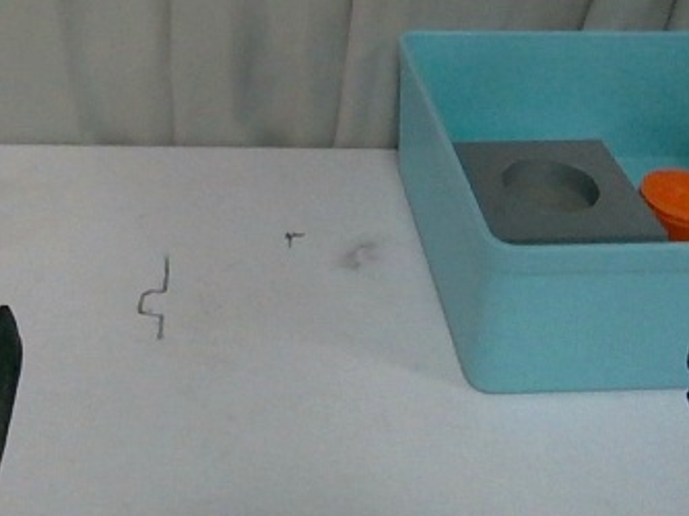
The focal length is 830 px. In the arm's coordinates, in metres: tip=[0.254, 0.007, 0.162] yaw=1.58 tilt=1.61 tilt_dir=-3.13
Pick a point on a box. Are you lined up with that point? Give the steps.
Box: at (586, 316)
Where the gripper would land, going straight down: below the image
Offset right in the image ≈ 0.149 m
Offset up in the image ≈ 0.222 m
Image right, in the arm's axes = (cos(yaw), sin(yaw)) = (cos(1.58), sin(1.58)) = (-0.009, 1.000)
Image up, in the arm's axes = (-sin(yaw), cos(yaw)) = (-1.000, -0.009)
Move = offset right · image right + offset up · image up = 0.149 · (-0.009, 1.000) + 0.222 · (-1.000, -0.009) = (-0.223, 0.147) m
Goal = tip + move = (0.254, 0.007) + (-0.223, 0.147) = (0.031, 0.154) m
Length of the move = √((-0.223)² + 0.147²) = 0.267 m
Lined up (within 0.02 m)? 0.267 ≥ 0.02, so no
